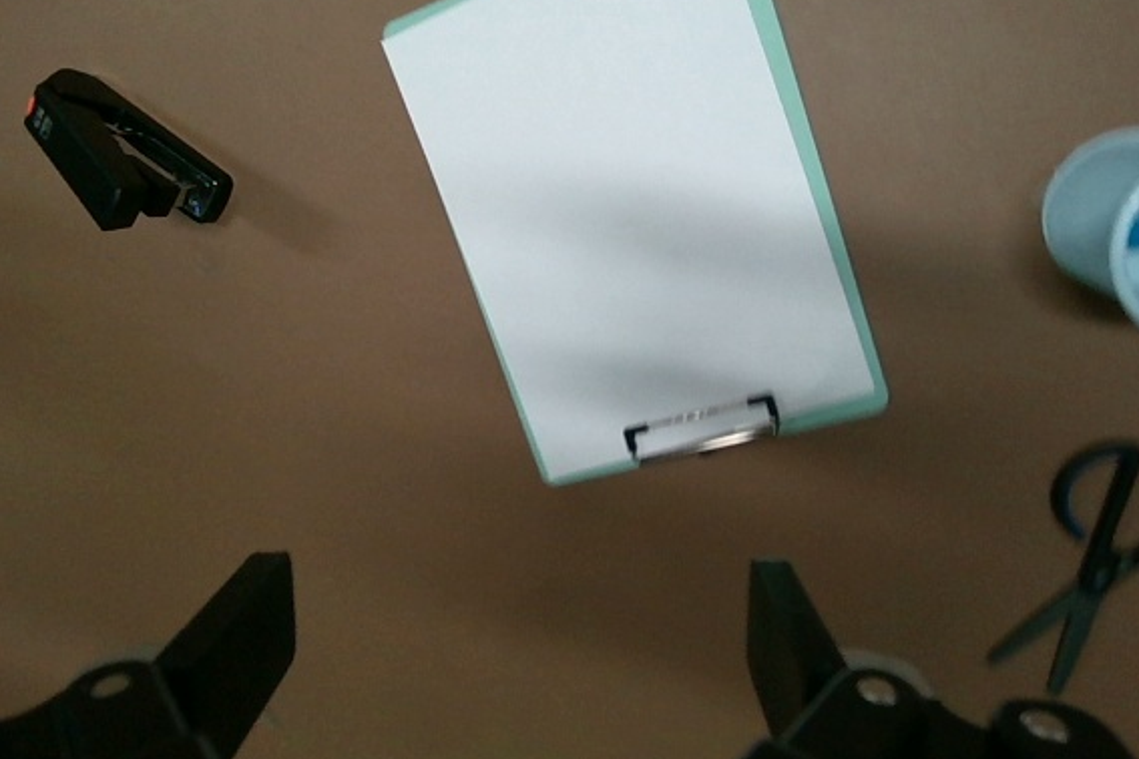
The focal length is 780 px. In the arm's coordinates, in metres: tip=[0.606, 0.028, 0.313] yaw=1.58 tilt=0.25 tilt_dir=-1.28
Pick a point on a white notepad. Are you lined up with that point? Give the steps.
White notepad: pixel (603, 99)
Where the gripper would land: (683, 299)
Gap right in the picture ≈ -0.048 m
Gap up in the picture ≈ 0.117 m
Picture right, in the arm's axes = (cos(yaw), sin(yaw)) = (cos(1.58), sin(1.58)) = (-0.009, 1.000)
Picture up, in the arm's axes = (-sin(yaw), cos(yaw)) = (-1.000, -0.009)
Move = gap right × picture right + gap up × picture up = -0.048 × (-0.009, 1.000) + 0.117 × (-1.000, -0.009) = (-0.117, -0.049) m
Goal = tip + move = (0.606, 0.028) + (-0.117, -0.049) = (0.489, -0.021) m
Length of the move = √((-0.117)² + (-0.049)²) = 0.127 m
Lined up (within 0.02 m)? 0.127 ≥ 0.02, so no
